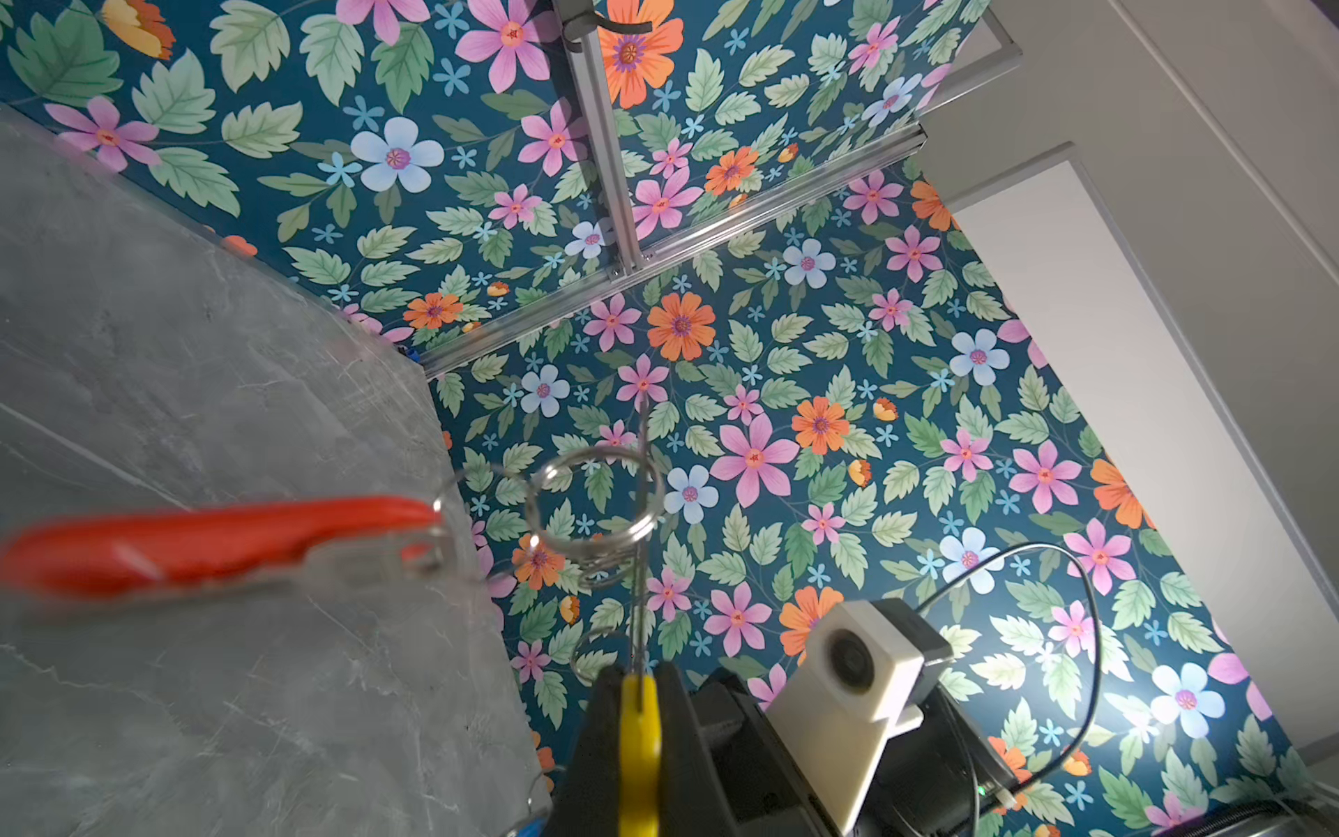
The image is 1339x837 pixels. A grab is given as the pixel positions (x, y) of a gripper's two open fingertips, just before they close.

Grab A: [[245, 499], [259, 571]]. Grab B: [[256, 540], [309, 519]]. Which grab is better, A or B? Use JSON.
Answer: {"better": "A", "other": "too_narrow"}

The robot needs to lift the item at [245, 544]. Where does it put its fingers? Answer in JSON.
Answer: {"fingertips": [[275, 493], [294, 564]]}

